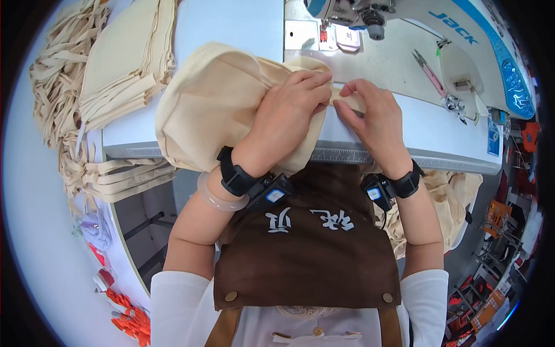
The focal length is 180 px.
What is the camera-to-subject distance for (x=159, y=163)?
0.517 metres

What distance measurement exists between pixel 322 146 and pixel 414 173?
0.149 meters

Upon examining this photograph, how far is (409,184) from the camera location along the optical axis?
0.200 metres

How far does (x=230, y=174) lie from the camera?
20.5 centimetres

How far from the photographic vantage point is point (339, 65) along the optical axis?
0.235 m

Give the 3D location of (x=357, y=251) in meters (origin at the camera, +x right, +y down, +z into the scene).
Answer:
(0.102, 0.102, 0.192)

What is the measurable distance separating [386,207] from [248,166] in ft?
0.750

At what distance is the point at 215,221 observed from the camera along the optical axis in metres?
0.235

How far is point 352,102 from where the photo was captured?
23.2 cm

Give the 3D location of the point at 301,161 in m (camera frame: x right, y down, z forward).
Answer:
(0.038, -0.014, 0.272)

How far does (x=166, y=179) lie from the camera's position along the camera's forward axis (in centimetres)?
59.0

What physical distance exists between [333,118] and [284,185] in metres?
0.125

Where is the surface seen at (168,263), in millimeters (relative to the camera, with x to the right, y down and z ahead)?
(-166, 142, 209)

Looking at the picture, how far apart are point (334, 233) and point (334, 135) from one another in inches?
5.65

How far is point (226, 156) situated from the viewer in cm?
21.1

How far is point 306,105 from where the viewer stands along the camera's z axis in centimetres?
18.6

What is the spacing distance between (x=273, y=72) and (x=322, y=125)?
10.5 cm

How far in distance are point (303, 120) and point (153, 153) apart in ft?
1.028
